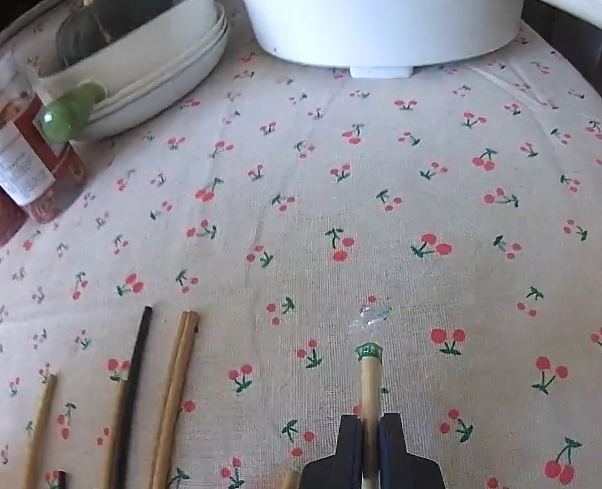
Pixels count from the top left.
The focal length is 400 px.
Input: What's the range from the camera to the bowls at <162, 55>? No need to be exact.
Output: 25 centimetres.
Input: Depth reading at the tabletop at <436, 192>? No need to be exact.
Output: 19 centimetres.
Input: Tell me the distance from the viewpoint to the surface at <587, 103>. No need to be exact.
Output: 21 centimetres.
Input: what's the real distance the loose chopsticks at <168, 420> to the tabletop at <436, 192>
No need to be exact.
Output: 16 centimetres.
Input: Which is the more faraway one, the surface at <48, 452> or the surface at <362, 39>?
Output: The surface at <362, 39>.
